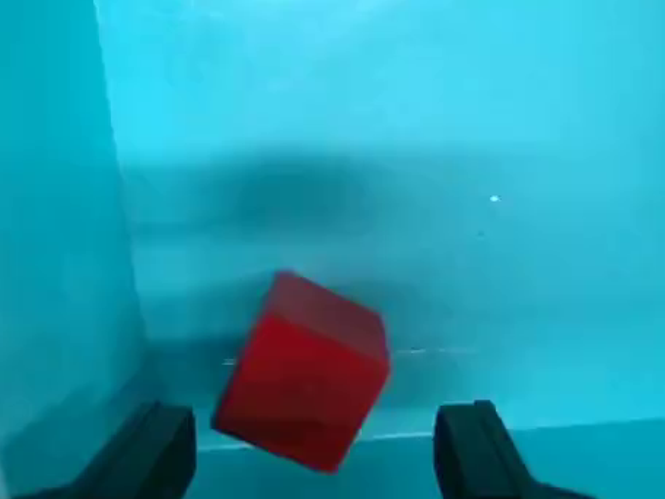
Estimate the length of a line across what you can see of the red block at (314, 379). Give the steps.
Real size ~ 4.7 cm
Edges: (244, 346), (372, 406)
Apparent size = sqrt((372 - 244)**2 + (406 - 346)**2) = 141 px
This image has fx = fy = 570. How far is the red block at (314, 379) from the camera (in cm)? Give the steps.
Depth = focal length * real size / apparent size = 570 * 4.7 / 141 = 19.0 cm
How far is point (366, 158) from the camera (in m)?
0.224
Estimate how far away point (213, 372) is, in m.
0.245
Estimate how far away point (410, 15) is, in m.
0.210
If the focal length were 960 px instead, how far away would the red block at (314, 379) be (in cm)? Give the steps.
Depth = focal length * real size / apparent size = 960 * 4.7 / 141 = 32.0 cm
